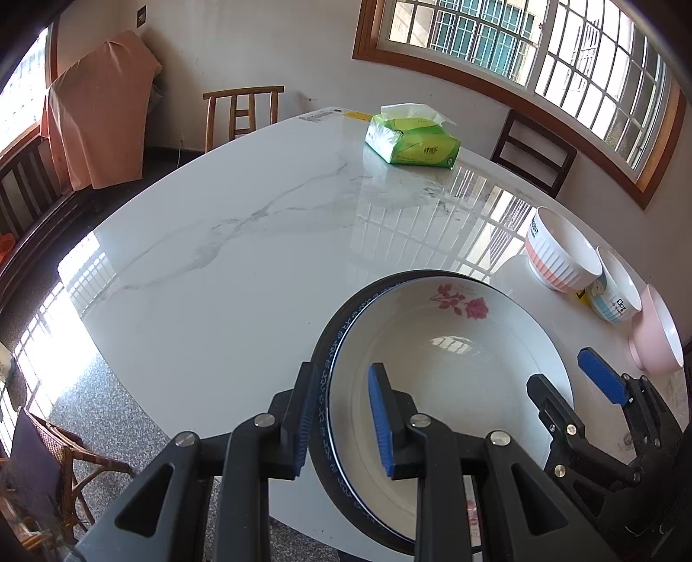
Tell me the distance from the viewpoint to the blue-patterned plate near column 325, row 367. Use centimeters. That's 12.9 cm.
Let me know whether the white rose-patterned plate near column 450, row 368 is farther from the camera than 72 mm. yep
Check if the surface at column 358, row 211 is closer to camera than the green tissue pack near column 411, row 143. yep
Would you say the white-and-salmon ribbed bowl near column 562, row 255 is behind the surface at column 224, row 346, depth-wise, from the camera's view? yep
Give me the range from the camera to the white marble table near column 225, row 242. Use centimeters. Its depth is about 22.6 cm.
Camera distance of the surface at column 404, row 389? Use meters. It's roughly 0.151 m from the lens.
